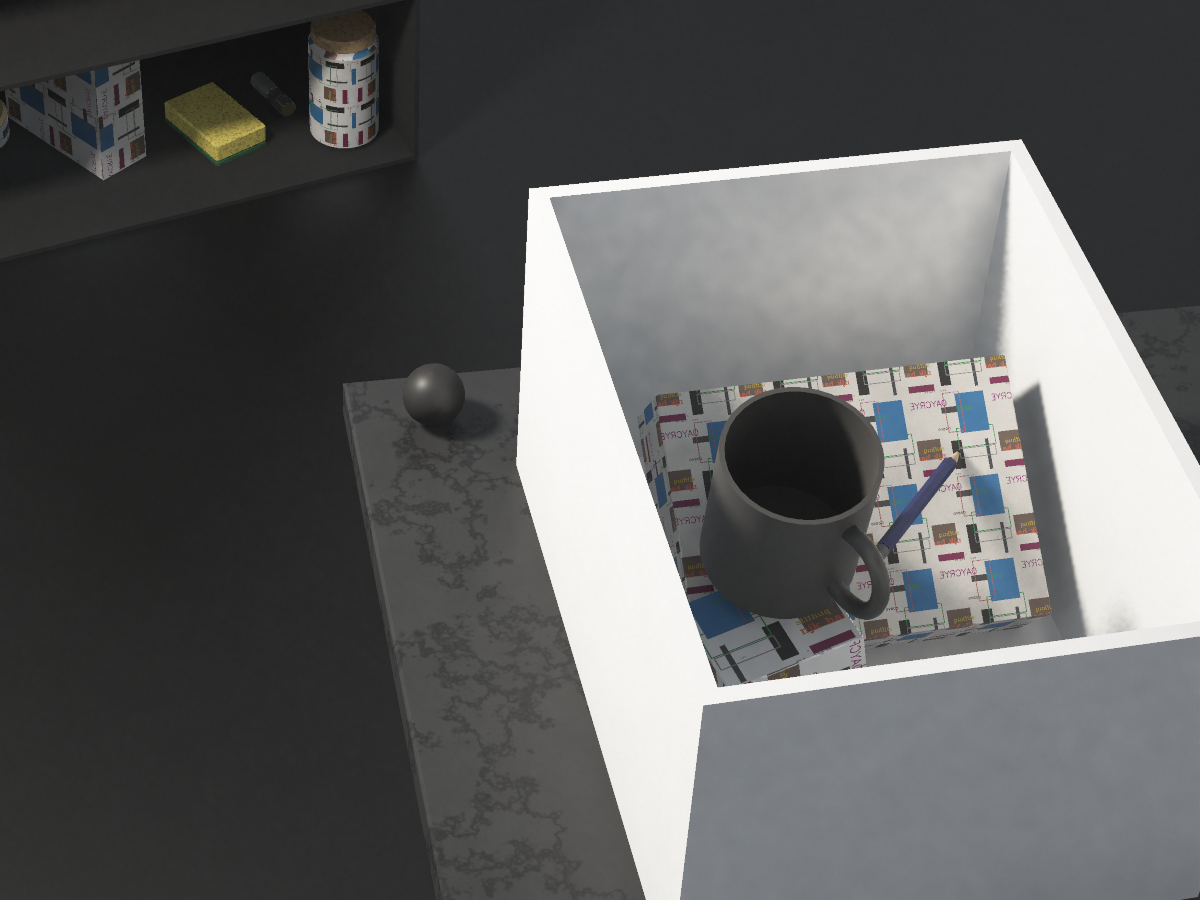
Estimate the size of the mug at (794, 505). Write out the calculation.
True size ≈ 12.8 cm
Edges: (794, 387), (794, 617)
Size in the image = 617 - 387 = 230 px
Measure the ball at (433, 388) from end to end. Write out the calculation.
True size ≈ 3.9 cm
Edges: (433, 363), (433, 425)
Size in the image = 425 - 363 = 62 px
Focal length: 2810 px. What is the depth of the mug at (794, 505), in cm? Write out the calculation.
Depth = focal length · true size / size in the image = 2810 · 12.8 / 230 = 156.4 cm
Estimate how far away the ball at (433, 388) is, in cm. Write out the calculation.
Depth = focal length · true size / size in the image = 2810 · 3.9 / 62 = 176.8 cm
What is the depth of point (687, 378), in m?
1.736
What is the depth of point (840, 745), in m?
1.382
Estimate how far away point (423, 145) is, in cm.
301.0
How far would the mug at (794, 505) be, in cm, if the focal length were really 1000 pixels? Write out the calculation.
Depth = focal length · true size / size in the image = 1000 · 12.8 / 230 = 55.7 cm
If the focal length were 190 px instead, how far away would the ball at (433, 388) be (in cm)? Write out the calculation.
Depth = focal length · true size / size in the image = 190 · 3.9 / 62 = 12.0 cm
